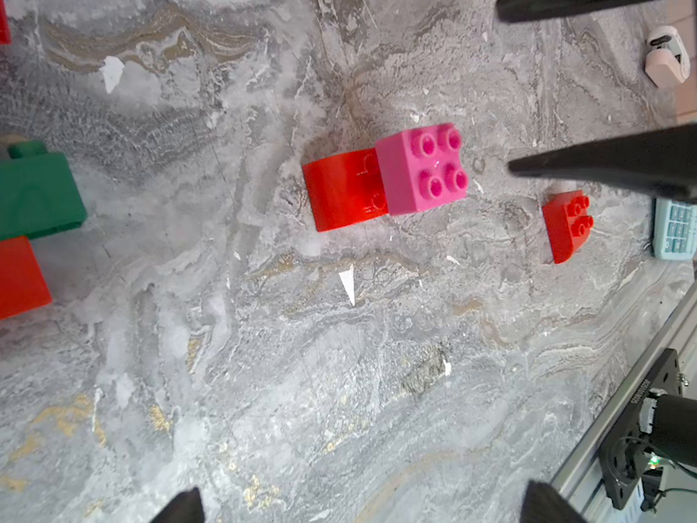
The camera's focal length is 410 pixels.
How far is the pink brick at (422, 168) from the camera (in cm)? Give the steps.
Real span ≈ 3.5 cm
Edges: (383, 177), (460, 160)
Span in pixels = √((460 − 383)² + (177 − 160)²) = 79 px
Depth = focal length × real span ÷ span in pixels = 410 × 3.5 ÷ 79 = 18.2 cm
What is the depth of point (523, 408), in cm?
31.2
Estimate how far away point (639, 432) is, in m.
0.417
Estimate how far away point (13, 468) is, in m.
0.136
